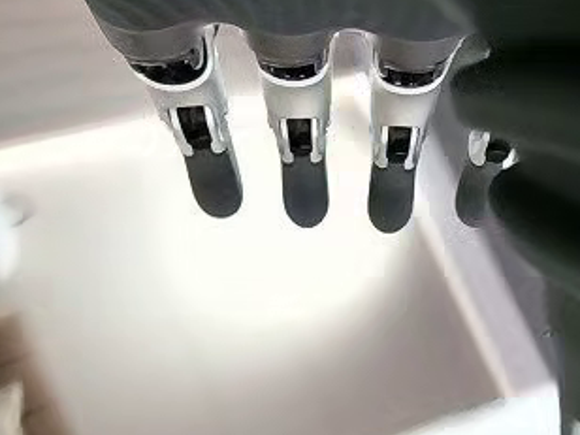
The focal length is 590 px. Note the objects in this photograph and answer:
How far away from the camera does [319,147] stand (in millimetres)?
190

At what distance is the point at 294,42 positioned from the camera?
0.439ft

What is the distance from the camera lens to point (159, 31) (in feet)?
0.347

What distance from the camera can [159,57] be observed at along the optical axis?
131 mm

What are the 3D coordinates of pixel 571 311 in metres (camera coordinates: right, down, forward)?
(0.028, 0.009, 0.056)

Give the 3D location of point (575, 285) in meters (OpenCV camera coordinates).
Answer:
(0.028, 0.006, 0.054)

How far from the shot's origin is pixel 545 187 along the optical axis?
58 mm

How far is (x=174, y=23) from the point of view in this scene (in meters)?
0.096

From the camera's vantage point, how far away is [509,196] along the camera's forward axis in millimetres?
62

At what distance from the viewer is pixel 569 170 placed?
54 mm

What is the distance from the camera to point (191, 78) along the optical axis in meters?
0.145
